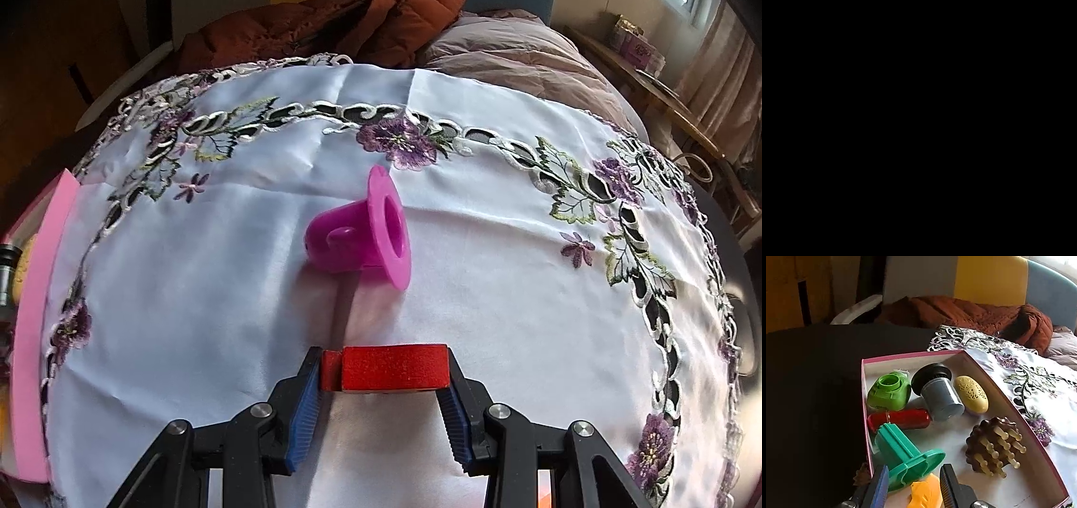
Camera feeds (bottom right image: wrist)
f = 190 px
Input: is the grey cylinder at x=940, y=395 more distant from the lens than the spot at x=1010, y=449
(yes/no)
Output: yes
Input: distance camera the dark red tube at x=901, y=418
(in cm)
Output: 21.6 centimeters
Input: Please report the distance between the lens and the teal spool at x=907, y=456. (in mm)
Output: 162 millimeters
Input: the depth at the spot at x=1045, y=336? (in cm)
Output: 66.0 centimeters
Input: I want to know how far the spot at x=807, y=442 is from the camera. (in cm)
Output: 20.4 centimeters
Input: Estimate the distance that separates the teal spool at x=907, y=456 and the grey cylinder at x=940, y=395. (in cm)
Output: 9.2 centimeters
